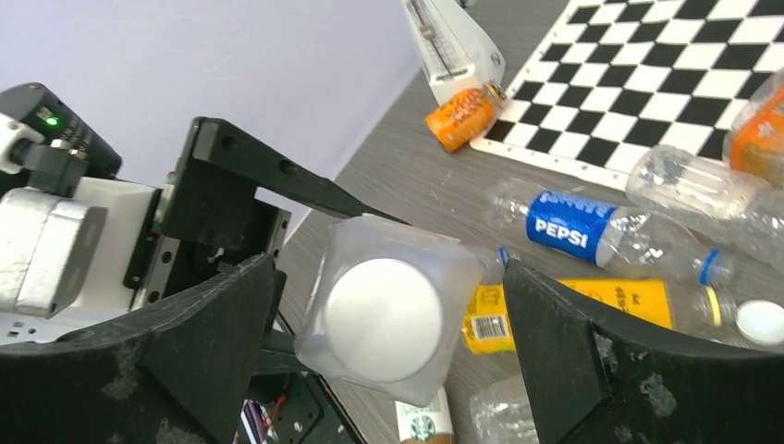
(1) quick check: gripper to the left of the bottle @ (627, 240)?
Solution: yes
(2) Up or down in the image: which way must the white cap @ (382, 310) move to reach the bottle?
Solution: up
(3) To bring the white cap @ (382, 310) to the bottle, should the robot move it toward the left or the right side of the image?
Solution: right
